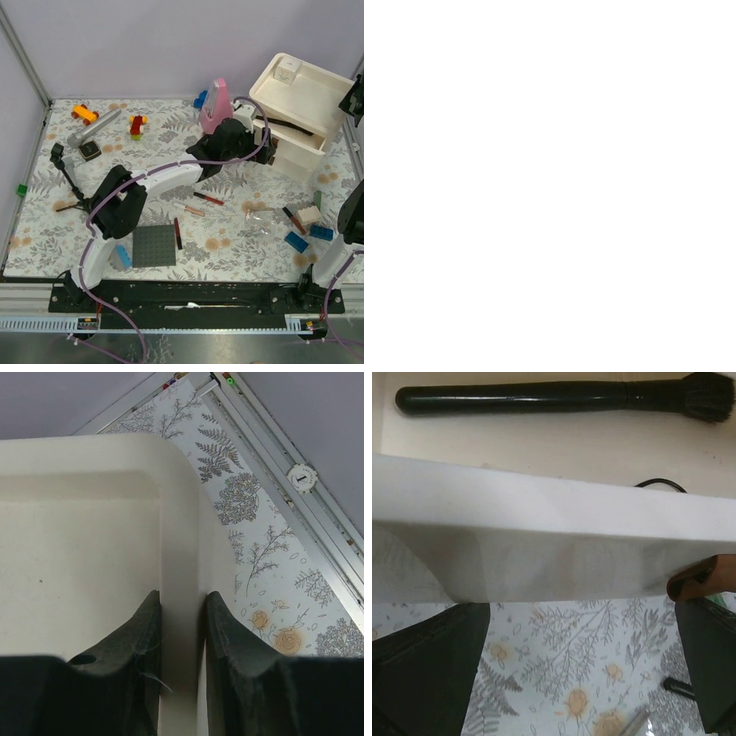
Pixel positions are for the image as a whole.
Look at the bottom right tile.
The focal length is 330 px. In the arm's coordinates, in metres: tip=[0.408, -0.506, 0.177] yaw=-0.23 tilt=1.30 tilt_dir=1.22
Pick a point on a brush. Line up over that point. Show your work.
Brush: at (539, 396)
Where the gripper would land: (584, 598)
Offset right in the image ≈ -0.032 m
Offset up in the image ≈ 0.094 m
Image right, in the arm's axes = (cos(yaw), sin(yaw)) = (cos(-0.23), sin(-0.23)) = (0.974, -0.228)
Image up, in the arm's axes = (-sin(yaw), cos(yaw)) = (0.228, 0.974)
Move = offset right × image right + offset up × image up = -0.032 × (0.974, -0.228) + 0.094 × (0.228, 0.974) = (-0.010, 0.099) m
Goal = tip + move = (0.408, -0.506) + (-0.010, 0.099) = (0.398, -0.407) m
Distance to move = √((-0.010)² + 0.099²) = 0.100 m
Lined up before moving (within 0.02 m)? 0.100 ≥ 0.02, so no
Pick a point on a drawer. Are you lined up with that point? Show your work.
Drawer: at (531, 516)
Where the gripper would land: (584, 598)
Offset right in the image ≈ -0.042 m
Offset up in the image ≈ -0.003 m
Image right, in the arm's axes = (cos(yaw), sin(yaw)) = (cos(-0.23), sin(-0.23)) = (0.974, -0.228)
Image up, in the arm's axes = (-sin(yaw), cos(yaw)) = (0.228, 0.974)
Move = offset right × image right + offset up × image up = -0.042 × (0.974, -0.228) + (-0.003) × (0.228, 0.974) = (-0.042, 0.007) m
Goal = tip + move = (0.408, -0.506) + (-0.042, 0.007) = (0.366, -0.499) m
Distance to move = √((-0.042)² + 0.007²) = 0.043 m
Lined up (within 0.02 m)? 0.043 ≥ 0.02, so no
